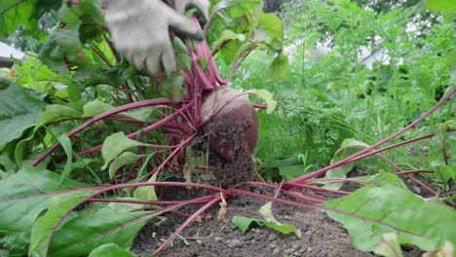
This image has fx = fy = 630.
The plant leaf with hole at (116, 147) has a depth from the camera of 41.4 inches.
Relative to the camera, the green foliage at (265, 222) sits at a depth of 37.7 inches.
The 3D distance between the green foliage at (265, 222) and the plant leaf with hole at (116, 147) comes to 11.2 inches.
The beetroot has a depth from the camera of 43.9 inches.
